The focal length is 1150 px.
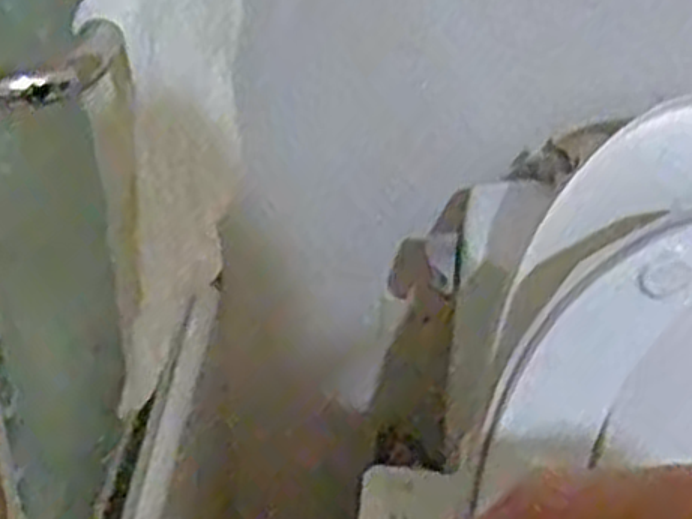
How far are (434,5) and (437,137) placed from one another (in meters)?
0.152

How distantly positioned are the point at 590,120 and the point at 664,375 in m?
0.360

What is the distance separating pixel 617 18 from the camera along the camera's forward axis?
3.736ft

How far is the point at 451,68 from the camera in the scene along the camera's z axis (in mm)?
1173

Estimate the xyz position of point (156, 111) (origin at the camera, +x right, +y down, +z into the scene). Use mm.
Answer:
(-115, -90, 692)

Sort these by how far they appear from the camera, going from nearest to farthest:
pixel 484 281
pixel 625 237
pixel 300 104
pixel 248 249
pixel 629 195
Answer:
pixel 625 237 → pixel 629 195 → pixel 484 281 → pixel 300 104 → pixel 248 249

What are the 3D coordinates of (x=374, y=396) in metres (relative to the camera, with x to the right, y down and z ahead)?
(0.036, 0.175, 1.484)

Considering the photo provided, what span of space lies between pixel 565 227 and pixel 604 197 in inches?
1.86

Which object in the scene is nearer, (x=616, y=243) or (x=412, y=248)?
(x=616, y=243)

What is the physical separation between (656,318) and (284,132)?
54.2cm

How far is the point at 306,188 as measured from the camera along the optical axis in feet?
4.496

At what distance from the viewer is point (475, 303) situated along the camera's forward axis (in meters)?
1.189

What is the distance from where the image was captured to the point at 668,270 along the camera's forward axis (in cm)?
91.6

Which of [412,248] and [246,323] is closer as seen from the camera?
[412,248]

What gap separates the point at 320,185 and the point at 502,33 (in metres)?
0.310

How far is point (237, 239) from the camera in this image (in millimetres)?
1453

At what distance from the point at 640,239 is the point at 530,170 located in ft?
0.956

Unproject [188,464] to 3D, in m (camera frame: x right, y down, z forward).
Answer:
(-0.219, 0.284, 1.603)

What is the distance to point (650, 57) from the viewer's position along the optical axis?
1.160 m

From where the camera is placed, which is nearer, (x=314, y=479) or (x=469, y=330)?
(x=469, y=330)

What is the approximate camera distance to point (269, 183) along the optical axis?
1396 mm

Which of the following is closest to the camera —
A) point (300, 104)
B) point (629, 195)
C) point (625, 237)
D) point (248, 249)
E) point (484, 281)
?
point (625, 237)

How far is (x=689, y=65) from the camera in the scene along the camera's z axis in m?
1.183
